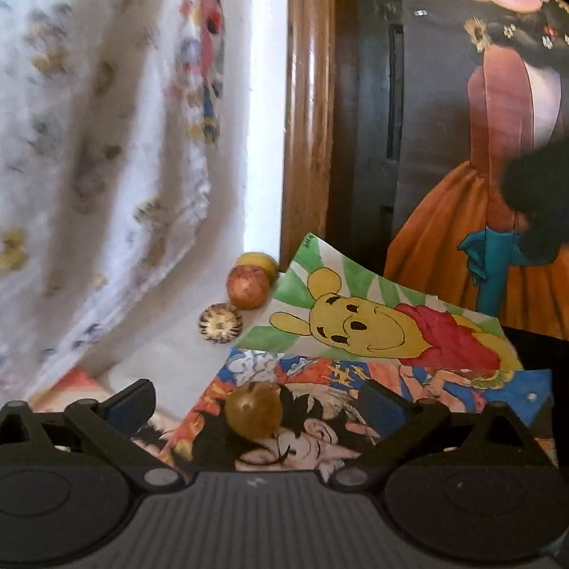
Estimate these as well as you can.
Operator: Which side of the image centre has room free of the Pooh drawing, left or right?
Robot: Left
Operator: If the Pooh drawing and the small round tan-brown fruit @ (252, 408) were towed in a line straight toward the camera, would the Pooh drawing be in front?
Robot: No
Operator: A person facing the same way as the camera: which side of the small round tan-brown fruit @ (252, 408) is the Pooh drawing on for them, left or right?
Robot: Right
